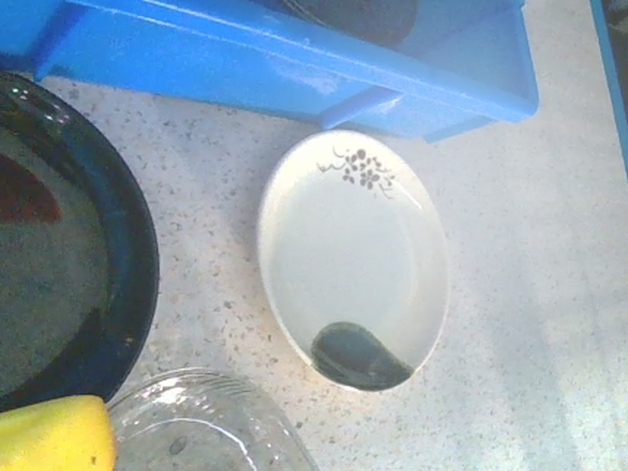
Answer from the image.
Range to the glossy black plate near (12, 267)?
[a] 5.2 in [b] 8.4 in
[b]
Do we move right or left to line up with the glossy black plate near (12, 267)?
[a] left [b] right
[a]
